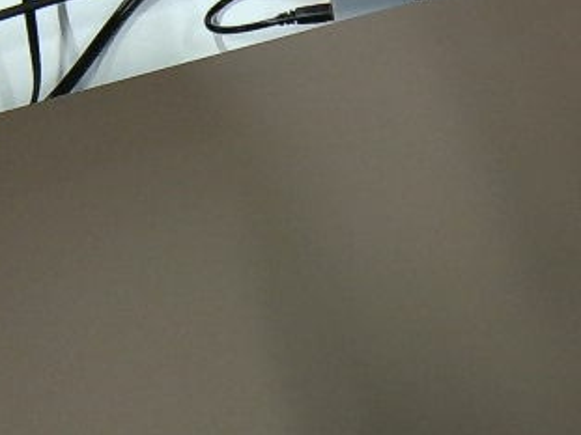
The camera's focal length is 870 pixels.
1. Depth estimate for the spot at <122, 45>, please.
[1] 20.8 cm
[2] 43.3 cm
[2]
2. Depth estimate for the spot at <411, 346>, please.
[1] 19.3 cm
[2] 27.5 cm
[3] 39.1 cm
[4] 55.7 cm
[2]
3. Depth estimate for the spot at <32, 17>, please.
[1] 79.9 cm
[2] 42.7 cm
[2]
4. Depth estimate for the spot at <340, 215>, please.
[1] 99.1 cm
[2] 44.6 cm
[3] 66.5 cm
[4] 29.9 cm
[4]
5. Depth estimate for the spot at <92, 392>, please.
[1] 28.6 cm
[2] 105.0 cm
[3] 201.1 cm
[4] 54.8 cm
[1]
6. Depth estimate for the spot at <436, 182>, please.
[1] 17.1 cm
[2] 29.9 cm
[2]
